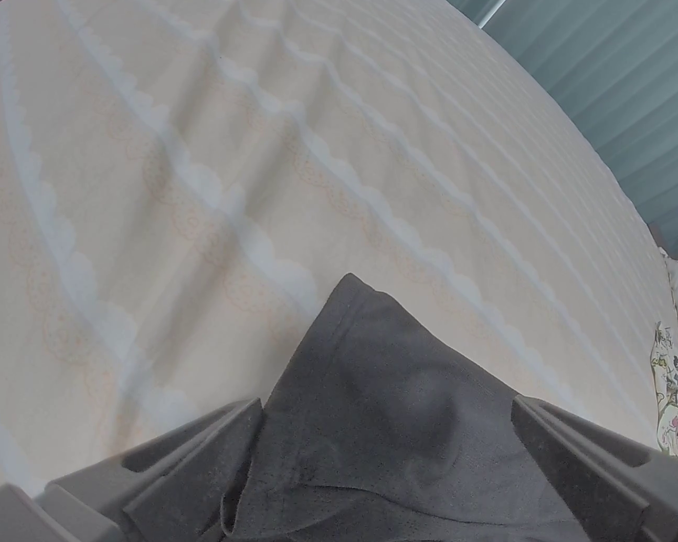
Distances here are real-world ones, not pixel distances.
Input: Quick check: how far is the point at <305, 205> from the point at <328, 181>? No need to be exact.
Output: 1 in
Input: Depth to the point at <314, 33>, please. No need to be exact.
Output: 9 in
Input: Distance of the point at <618, 168> from the lens? No need to be exact.
Output: 35 in
Input: Determine whether the point at <418, 101> or the point at <328, 181> is closer to the camera.
Output: the point at <328, 181>
Input: Please give distance of the point at <297, 258> from the point at <418, 101>. No need to be exact.
Output: 9 in
Input: Next, the distance between the point at <618, 168> and the point at <314, 33>. No need to be exact.
Output: 63 in
